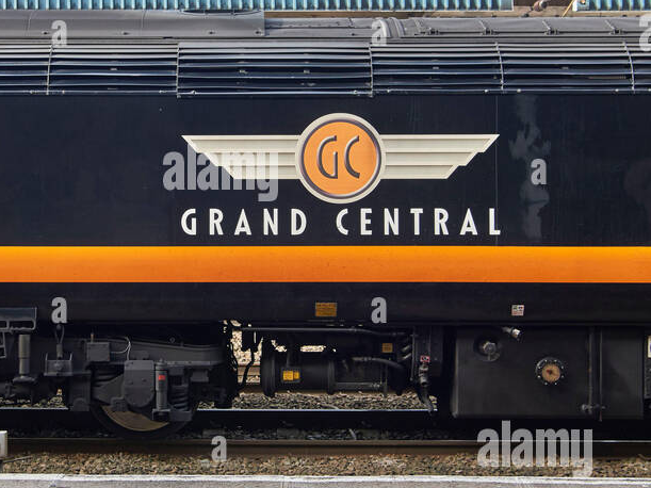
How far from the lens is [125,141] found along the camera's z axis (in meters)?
8.25

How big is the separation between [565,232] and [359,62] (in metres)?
2.07

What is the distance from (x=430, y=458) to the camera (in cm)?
901

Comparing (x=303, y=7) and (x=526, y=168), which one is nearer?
(x=526, y=168)

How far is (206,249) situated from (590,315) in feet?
9.99

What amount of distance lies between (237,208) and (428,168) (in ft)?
4.97

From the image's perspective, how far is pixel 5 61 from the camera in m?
8.22

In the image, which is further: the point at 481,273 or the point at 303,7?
the point at 303,7

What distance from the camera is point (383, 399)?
1144 cm

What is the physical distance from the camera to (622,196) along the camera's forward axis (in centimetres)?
862

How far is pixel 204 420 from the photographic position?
10004mm

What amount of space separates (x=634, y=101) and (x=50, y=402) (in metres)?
6.08

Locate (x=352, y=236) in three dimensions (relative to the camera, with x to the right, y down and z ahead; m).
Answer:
(0.20, -0.06, 8.34)

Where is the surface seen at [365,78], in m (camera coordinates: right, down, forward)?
(0.31, -1.29, 8.46)

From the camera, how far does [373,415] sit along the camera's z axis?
401 inches

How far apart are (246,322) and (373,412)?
217cm

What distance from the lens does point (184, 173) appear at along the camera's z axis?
827 centimetres

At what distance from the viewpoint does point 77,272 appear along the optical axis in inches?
322

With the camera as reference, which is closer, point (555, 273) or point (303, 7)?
point (555, 273)

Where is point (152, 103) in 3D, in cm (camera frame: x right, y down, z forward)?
(-134, -109, 829)

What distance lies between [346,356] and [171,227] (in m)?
1.89
